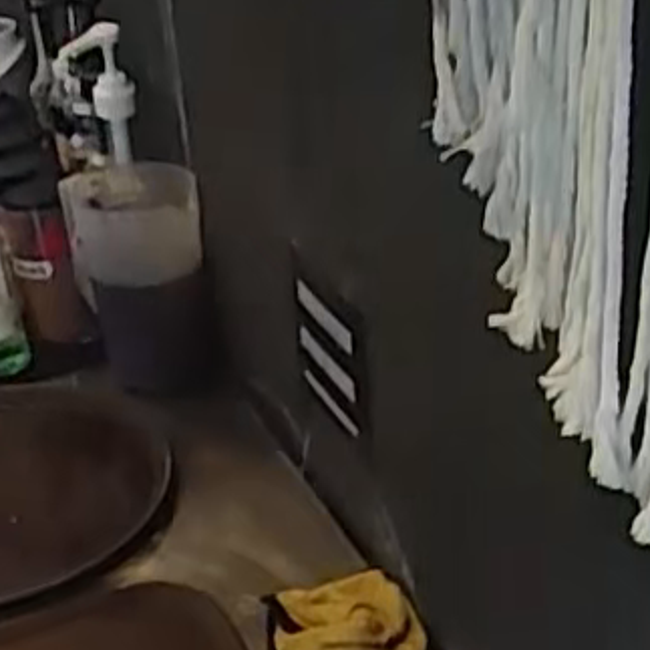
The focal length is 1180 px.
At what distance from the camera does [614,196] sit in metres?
0.433

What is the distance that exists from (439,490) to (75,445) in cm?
48.5

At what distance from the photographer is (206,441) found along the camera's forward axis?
3.980 ft

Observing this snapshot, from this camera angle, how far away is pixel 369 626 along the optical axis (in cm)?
91.2

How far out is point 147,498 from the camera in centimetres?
118.4

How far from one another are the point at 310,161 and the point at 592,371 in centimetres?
73.4

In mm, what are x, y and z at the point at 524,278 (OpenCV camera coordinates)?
(85, -19, 512)

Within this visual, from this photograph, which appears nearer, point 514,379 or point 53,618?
point 514,379

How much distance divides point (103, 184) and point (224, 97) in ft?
0.650

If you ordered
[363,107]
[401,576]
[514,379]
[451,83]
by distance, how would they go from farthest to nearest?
1. [363,107]
2. [401,576]
3. [514,379]
4. [451,83]

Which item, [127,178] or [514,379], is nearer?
[514,379]

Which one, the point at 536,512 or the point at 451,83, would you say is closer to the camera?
the point at 451,83

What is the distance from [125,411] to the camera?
1265mm

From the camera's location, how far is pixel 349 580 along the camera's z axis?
97.4cm

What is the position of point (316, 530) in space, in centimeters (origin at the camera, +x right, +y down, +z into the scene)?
(-0.8, 18.8, 107.0)

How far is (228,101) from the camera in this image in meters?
1.152

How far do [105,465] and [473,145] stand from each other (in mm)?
791

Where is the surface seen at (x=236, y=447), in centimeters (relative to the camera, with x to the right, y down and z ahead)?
(-9.0, 12.6, 120.5)

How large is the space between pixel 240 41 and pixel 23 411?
1.526 ft

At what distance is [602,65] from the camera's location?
431 millimetres

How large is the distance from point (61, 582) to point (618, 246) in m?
0.726

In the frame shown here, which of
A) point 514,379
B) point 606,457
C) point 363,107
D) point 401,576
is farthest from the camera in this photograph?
point 363,107

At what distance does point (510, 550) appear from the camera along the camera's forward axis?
80.9 cm
